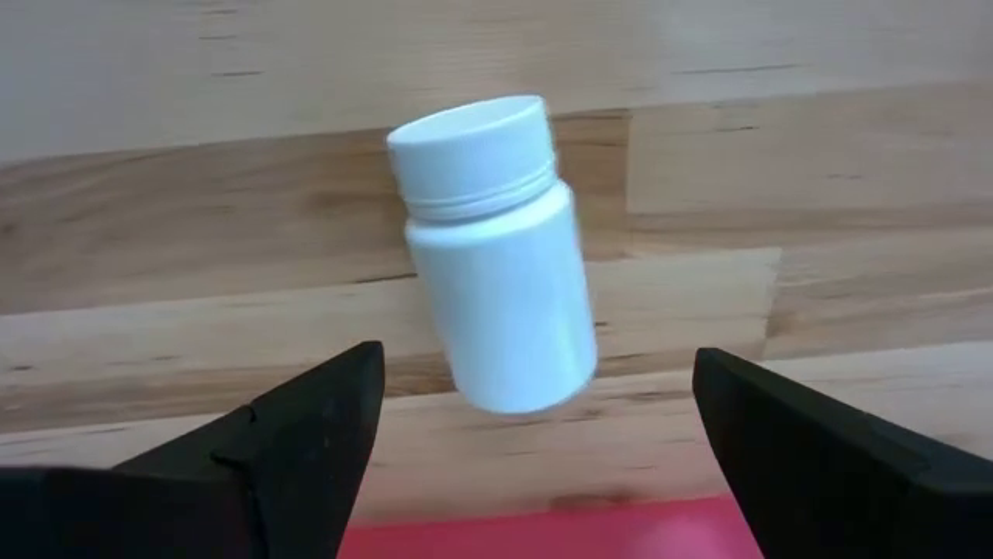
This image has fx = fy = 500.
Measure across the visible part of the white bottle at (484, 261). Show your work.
True size ≈ 3.8 cm
Edge pixels: (419, 276), (578, 240)
Size in the image = √((578 - 419)² + (276 - 240)²) = 163 px
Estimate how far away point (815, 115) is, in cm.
13.5
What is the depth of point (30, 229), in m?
0.135
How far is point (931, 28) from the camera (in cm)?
12.6
